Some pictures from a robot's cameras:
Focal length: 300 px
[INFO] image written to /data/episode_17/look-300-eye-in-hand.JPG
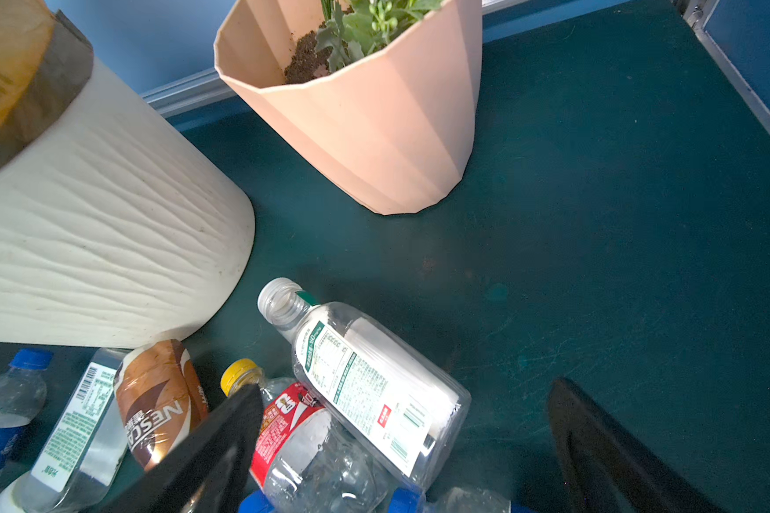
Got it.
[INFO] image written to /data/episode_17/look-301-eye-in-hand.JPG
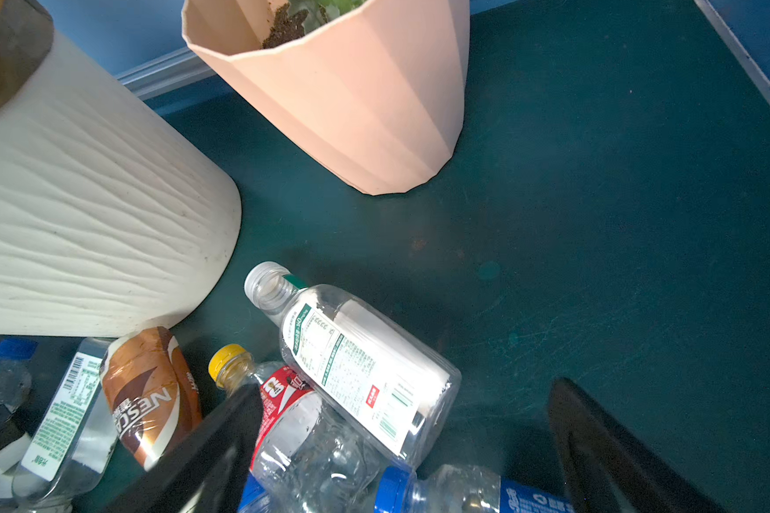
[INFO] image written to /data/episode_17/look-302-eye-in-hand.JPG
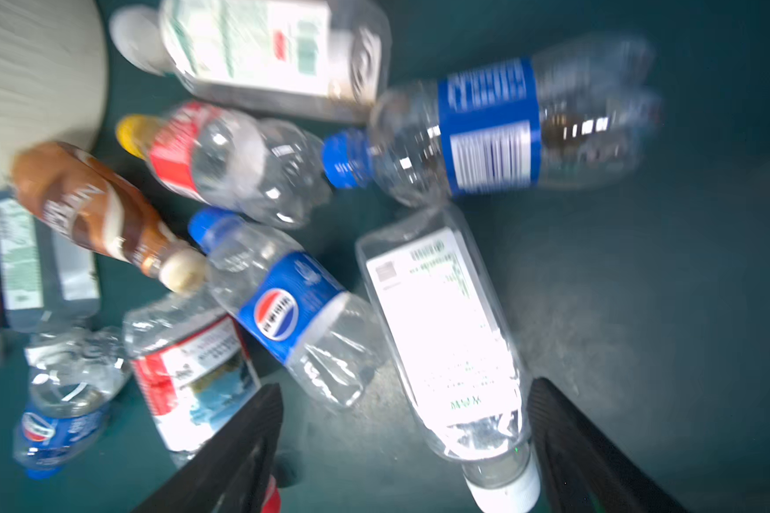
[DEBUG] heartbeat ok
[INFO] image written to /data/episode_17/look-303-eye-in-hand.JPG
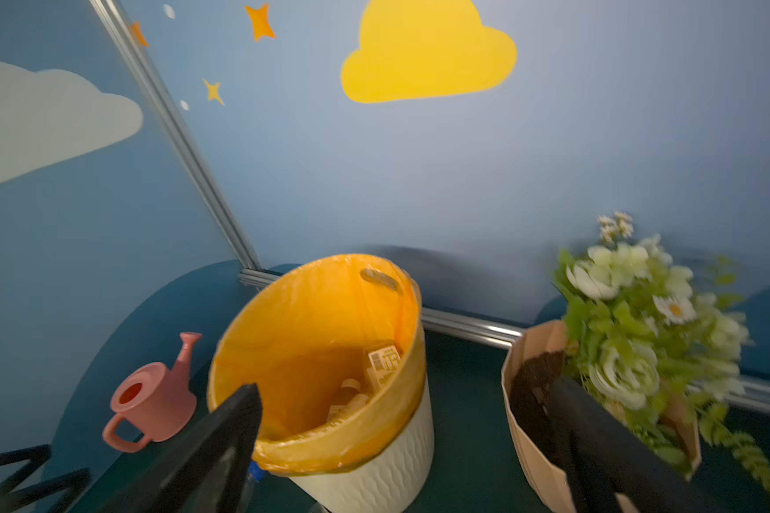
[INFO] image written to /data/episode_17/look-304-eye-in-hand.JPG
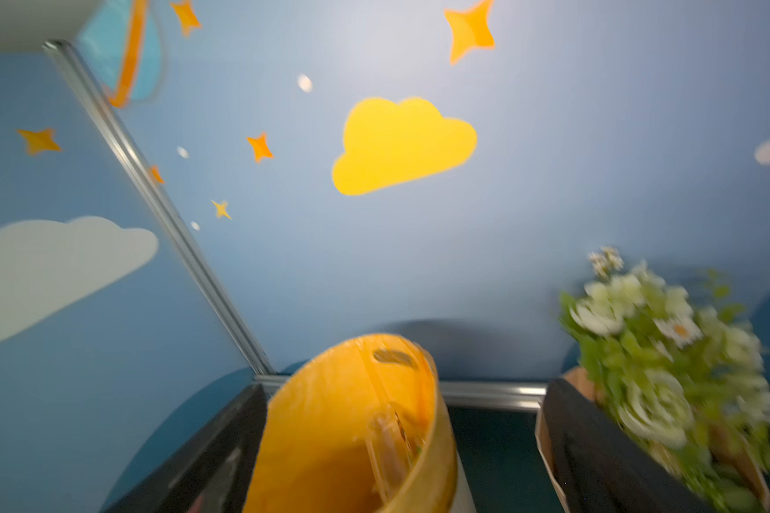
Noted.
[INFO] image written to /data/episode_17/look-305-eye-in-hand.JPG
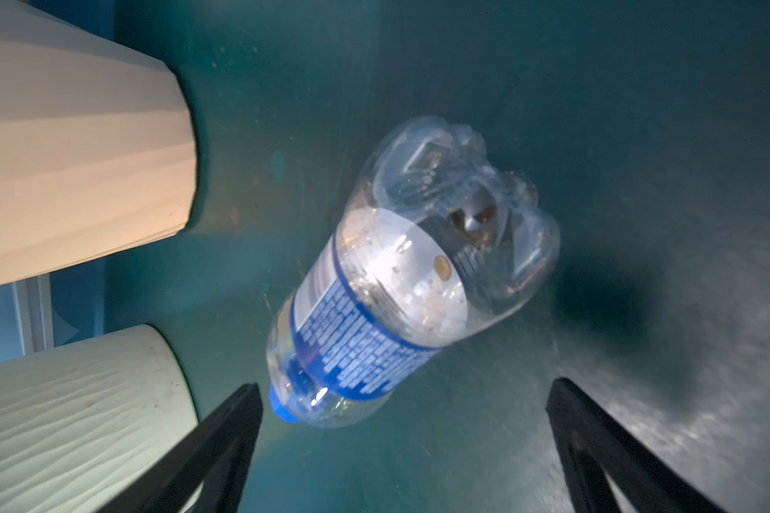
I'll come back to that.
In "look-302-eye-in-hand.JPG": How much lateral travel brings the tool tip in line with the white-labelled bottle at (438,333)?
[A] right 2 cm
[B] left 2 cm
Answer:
[A]
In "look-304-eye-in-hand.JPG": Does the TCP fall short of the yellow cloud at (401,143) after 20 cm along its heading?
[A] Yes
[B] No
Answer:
[A]
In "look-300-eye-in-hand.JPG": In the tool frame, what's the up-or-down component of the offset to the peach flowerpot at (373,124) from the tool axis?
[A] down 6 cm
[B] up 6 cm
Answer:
[B]
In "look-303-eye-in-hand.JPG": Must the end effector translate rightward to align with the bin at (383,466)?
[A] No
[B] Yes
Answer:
[A]
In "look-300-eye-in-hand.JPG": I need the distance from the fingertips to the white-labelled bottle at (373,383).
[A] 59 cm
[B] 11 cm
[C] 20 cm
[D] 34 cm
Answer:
[B]
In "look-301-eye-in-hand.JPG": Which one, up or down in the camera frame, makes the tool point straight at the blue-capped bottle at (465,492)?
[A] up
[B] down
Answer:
[B]
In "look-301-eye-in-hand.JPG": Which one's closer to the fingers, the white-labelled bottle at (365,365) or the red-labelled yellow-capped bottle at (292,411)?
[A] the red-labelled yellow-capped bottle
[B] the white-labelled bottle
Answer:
[B]
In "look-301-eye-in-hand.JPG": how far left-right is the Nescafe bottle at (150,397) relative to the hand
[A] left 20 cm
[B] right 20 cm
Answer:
[A]
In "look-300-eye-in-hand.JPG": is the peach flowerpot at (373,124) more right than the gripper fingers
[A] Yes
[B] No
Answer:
[B]
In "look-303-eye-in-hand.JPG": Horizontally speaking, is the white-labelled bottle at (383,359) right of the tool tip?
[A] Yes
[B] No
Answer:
[B]
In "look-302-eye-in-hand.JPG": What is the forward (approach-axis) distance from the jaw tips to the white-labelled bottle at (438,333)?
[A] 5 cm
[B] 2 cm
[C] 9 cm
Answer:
[A]
